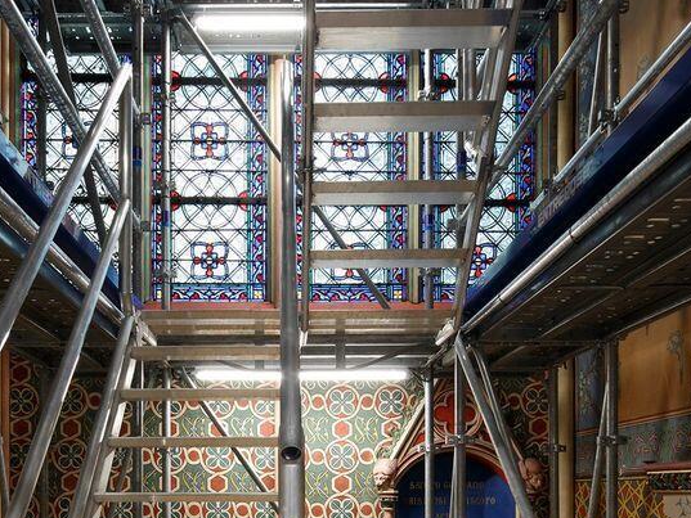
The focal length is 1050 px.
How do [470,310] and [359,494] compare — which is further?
[359,494]

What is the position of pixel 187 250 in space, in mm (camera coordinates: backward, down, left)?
(-7964, -70, 1213)

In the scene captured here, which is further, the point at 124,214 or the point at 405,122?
the point at 124,214

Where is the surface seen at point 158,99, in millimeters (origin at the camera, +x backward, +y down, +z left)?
(-7786, -1200, 1404)

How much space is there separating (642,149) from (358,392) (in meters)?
5.32

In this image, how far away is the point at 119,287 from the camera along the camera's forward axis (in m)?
5.13

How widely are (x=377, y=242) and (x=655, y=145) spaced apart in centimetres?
531

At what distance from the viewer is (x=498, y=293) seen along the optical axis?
440 centimetres

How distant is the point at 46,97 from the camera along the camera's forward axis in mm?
7680

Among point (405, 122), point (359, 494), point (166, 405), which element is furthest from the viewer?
point (359, 494)

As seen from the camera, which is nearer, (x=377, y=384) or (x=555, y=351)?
(x=555, y=351)

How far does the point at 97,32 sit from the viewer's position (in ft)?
15.0

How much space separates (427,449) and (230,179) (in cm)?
285

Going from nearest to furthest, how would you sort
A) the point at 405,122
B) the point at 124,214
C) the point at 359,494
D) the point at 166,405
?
the point at 405,122 → the point at 124,214 → the point at 166,405 → the point at 359,494

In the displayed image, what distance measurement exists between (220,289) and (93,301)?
169 inches

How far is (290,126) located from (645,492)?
2.73m

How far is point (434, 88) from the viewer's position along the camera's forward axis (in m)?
7.88

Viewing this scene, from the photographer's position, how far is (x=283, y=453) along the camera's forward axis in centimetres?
320

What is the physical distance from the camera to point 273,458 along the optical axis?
791 cm

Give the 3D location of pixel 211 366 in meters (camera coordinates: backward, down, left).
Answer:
(-7.61, 0.79, 0.98)

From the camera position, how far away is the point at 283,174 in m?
4.34

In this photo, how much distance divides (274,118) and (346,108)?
171 inches

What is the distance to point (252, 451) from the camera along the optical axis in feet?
26.3
